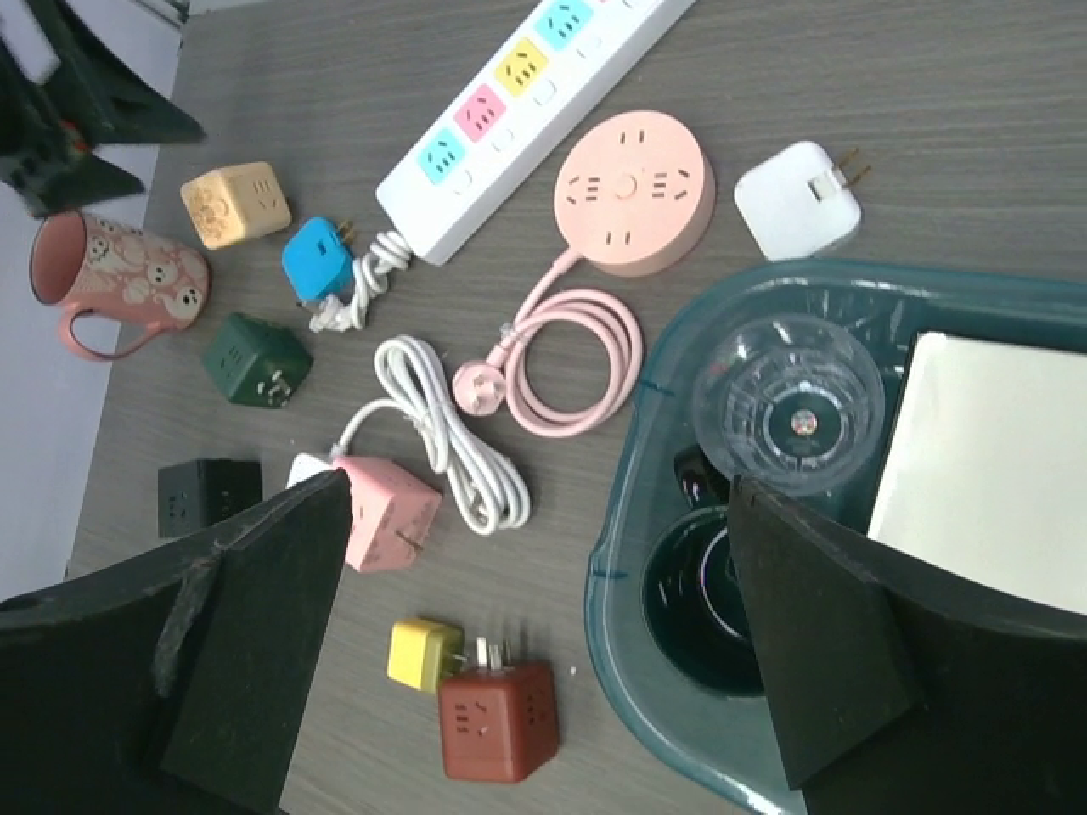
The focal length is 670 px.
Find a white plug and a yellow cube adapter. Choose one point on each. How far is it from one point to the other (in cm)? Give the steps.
White plug: pixel (799, 204), depth ≈ 38.0 cm
Yellow cube adapter: pixel (425, 649), depth ≈ 44.8 cm
Offset in the image plane ≈ 36.1 cm
Depth offset = 44.8 − 38.0 = 6.8 cm
Straight-line distance = √(offset in the image plane² + depth offset²) = √(36.1² + 6.8²) = 36.7 cm
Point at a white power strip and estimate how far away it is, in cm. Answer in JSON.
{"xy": [571, 51], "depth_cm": 44.7}
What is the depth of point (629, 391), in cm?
42.6
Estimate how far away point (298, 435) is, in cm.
56.5
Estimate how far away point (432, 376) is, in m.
0.478
